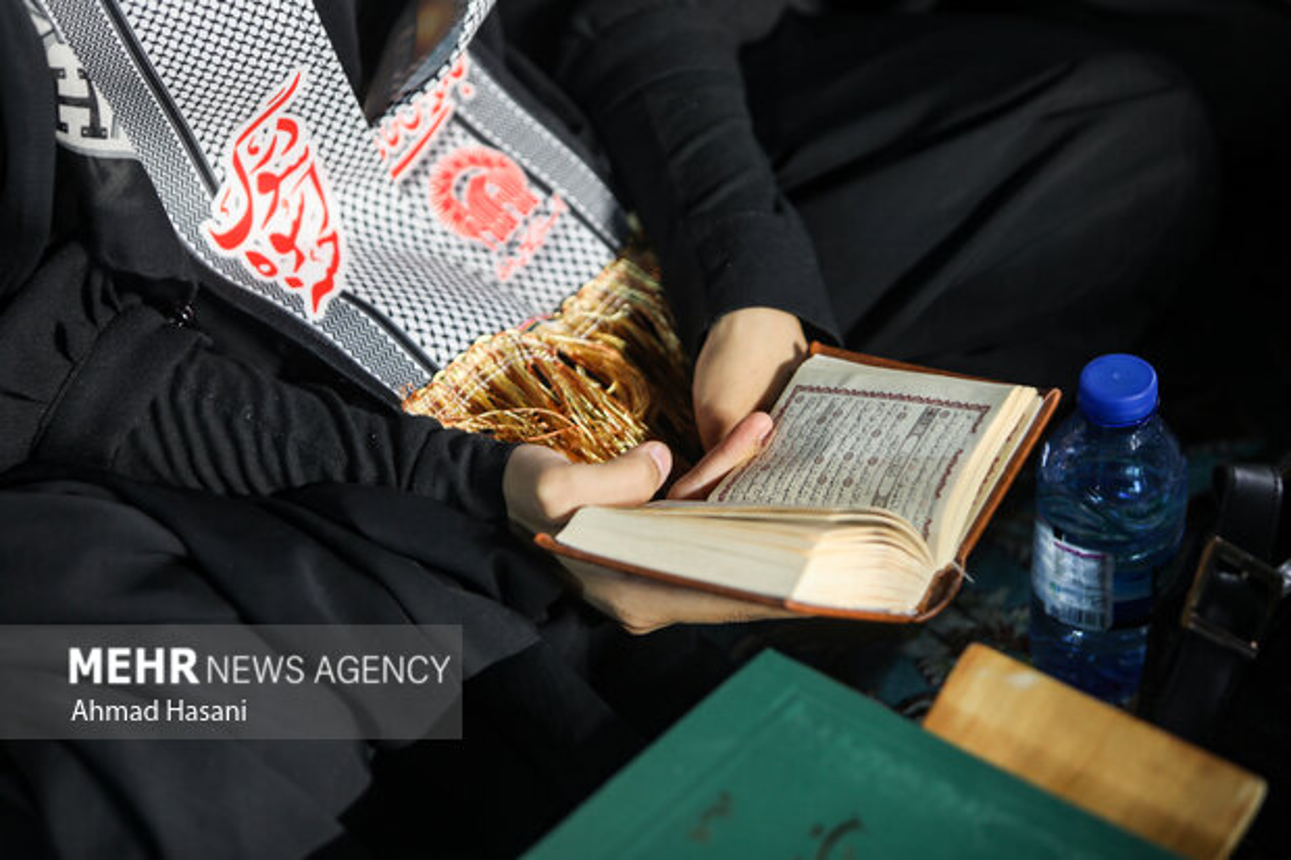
The width across the clear bottle at (1106, 529) works out to 6.8 cm.
When sizing up the clear bottle at (1106, 529) and the open book at (838, 496), the larger one is the open book.
The clear bottle at (1106, 529) and the brown book cover at (938, 586) are 16.3 cm apart.
